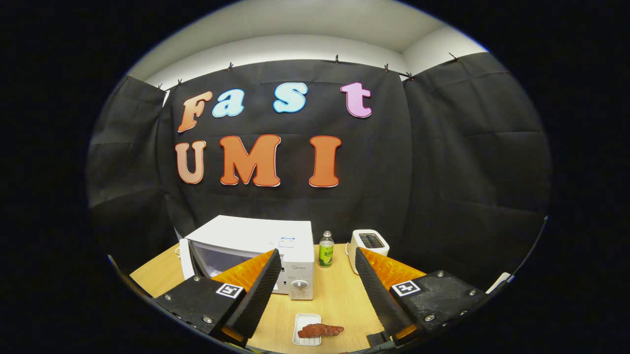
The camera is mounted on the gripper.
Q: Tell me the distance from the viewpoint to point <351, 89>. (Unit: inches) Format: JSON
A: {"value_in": 32.1}
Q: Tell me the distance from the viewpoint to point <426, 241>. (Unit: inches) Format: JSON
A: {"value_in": 27.8}
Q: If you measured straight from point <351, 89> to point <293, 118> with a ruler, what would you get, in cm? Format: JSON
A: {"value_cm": 43.2}
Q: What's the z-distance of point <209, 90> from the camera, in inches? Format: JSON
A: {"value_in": 28.0}
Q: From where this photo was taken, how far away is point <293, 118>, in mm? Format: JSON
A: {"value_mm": 792}
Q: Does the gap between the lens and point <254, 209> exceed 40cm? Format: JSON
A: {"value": true}
